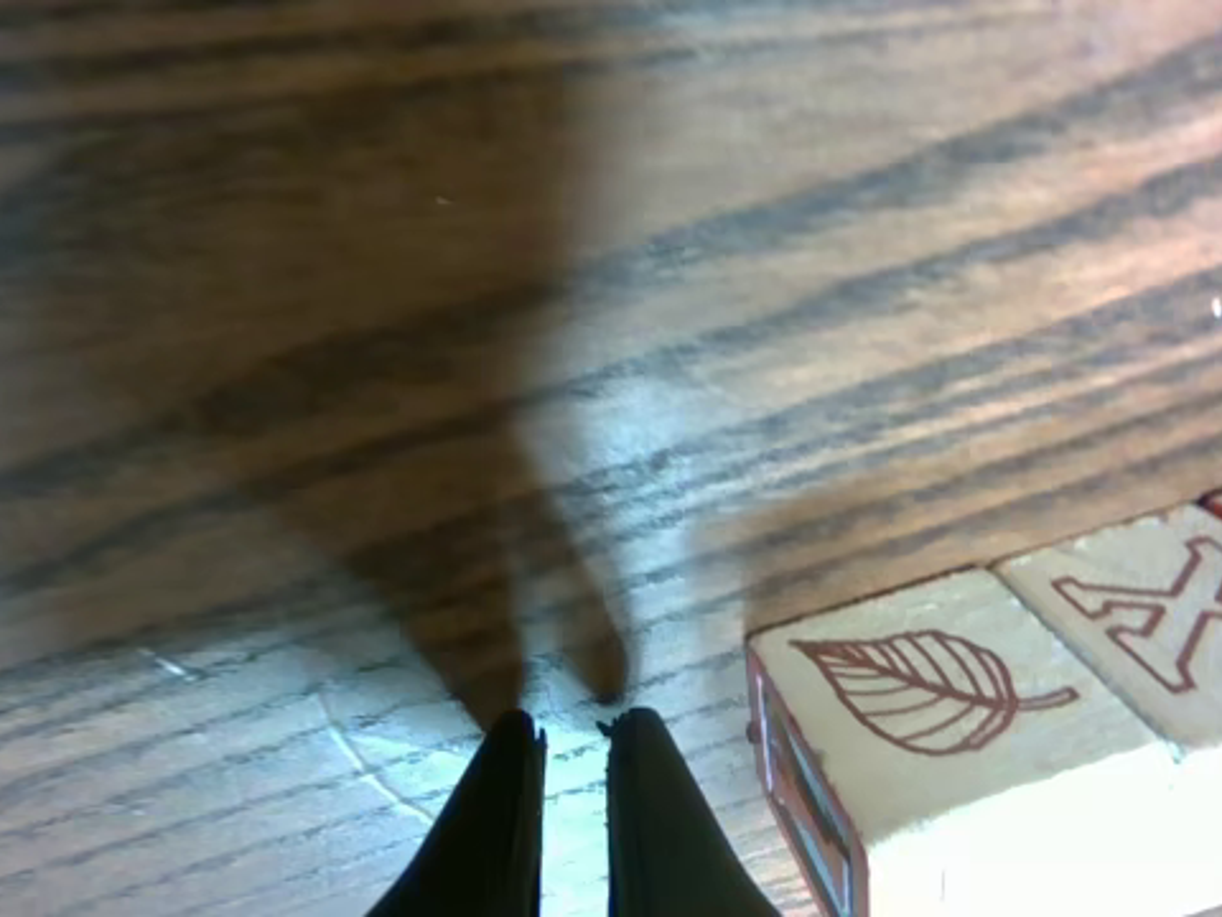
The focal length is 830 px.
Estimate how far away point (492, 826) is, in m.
0.07
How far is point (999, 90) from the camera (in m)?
0.07
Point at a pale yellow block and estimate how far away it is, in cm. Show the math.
Location: (1001, 775)
Opposite edges: (844, 811), (1139, 722)
Apparent size = √((1139 − 844)² + (811 − 722)²) = 308 px
Actual size ≈ 2.9 cm
Distance = focal length × actual size / apparent size = 830 × 2.9 / 308 = 7.8 cm
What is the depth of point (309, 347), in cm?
7.0
